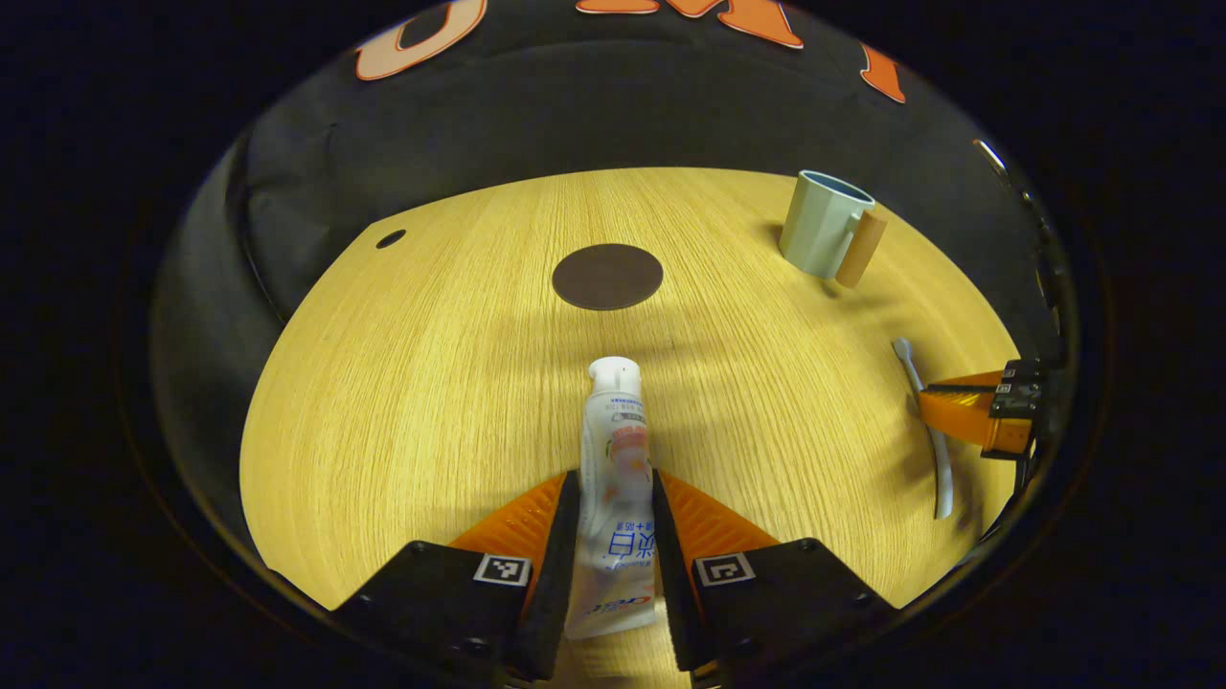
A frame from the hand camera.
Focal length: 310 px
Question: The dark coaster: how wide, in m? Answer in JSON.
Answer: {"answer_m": 0.088}

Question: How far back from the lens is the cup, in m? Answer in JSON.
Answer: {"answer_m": 0.175}

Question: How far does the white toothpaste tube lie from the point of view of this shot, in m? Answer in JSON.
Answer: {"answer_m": 0.104}

